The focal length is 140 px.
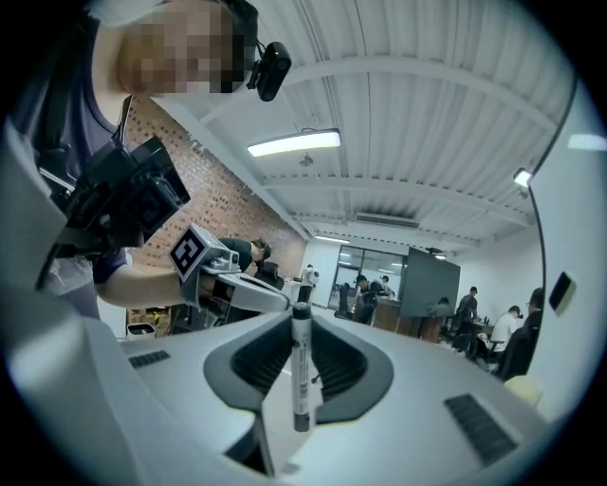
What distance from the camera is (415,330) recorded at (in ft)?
4.509

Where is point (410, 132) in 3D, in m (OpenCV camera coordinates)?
(1.254, -1.270, 1.191)

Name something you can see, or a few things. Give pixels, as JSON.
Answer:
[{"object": "marker", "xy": [301, 365]}]

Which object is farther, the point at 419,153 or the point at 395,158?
the point at 395,158

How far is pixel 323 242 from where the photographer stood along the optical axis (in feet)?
16.244

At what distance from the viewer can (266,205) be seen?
10.726ft

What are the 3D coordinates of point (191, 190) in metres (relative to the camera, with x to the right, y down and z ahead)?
(-1.553, -0.708, 1.634)

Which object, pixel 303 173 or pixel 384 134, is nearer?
pixel 384 134

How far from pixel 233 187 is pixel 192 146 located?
96.1 centimetres

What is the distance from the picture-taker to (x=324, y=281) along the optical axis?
479.1 centimetres

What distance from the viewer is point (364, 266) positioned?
4457mm

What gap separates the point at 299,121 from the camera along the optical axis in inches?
59.52

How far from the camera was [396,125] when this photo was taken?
1188 millimetres

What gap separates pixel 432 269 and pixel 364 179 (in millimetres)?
1711

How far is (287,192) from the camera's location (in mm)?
3364

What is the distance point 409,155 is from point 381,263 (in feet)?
11.728

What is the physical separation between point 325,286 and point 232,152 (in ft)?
14.912

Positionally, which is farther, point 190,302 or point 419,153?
point 419,153
